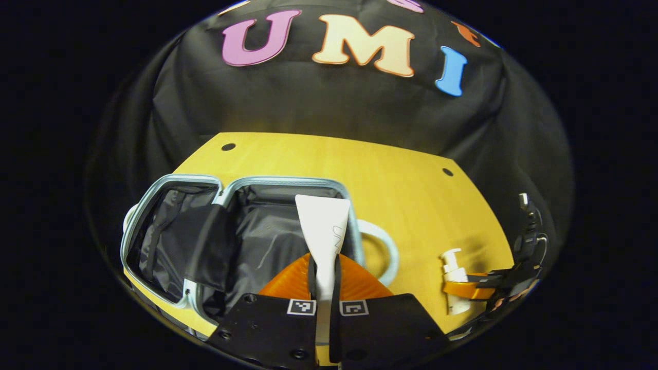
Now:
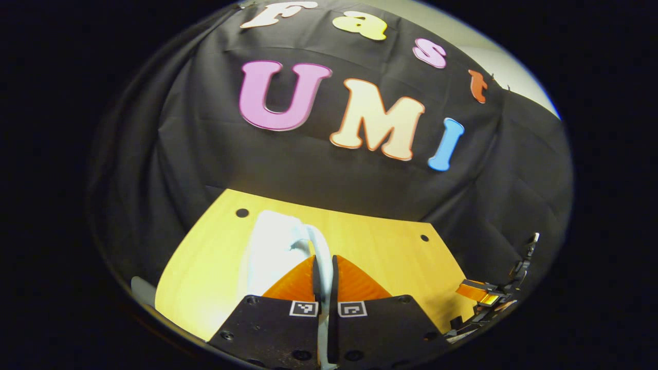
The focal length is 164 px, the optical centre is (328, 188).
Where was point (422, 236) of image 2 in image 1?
[445, 170]
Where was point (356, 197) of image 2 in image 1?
[358, 122]
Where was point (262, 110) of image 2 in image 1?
[243, 52]
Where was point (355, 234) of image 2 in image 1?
[358, 159]
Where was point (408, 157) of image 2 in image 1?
[409, 74]
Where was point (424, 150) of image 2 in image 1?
[427, 72]
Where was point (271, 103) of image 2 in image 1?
[250, 45]
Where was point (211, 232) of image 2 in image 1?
[194, 169]
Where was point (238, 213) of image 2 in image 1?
[224, 147]
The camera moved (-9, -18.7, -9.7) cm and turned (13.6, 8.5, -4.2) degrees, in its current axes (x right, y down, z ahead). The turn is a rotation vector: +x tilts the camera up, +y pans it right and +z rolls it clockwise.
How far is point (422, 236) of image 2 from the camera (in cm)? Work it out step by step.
Match in image 1: (445, 170)
Lens distortion: too large to triangulate
Estimated depth: about 70.2 cm
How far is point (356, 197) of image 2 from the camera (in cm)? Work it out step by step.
Match in image 1: (358, 122)
Lens distortion: too large to triangulate
Estimated depth: about 75.5 cm
